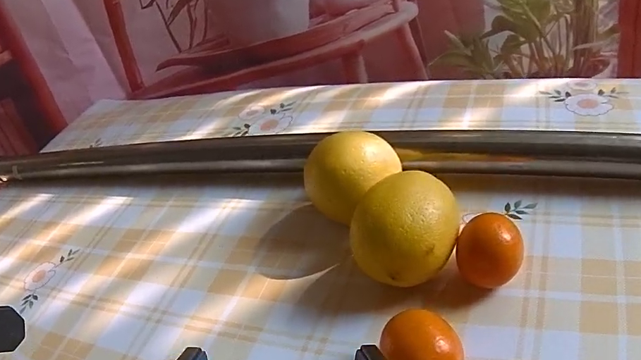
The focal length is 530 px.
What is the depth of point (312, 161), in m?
0.305
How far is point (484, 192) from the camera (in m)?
0.302
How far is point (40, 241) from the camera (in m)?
0.420
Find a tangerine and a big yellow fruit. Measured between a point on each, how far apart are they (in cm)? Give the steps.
Tangerine: at (419, 344), depth ≈ 20.6 cm
Big yellow fruit: at (407, 220), depth ≈ 23.9 cm
Gap across the image ≈ 5.1 cm
Depth gap = 23.9 - 20.6 = 3.3 cm
Straight-line distance = √(gap across the image² + depth gap²) = √(5.1² + 3.3²) = 6.1 cm
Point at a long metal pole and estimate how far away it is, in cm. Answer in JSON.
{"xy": [536, 153], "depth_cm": 28.3}
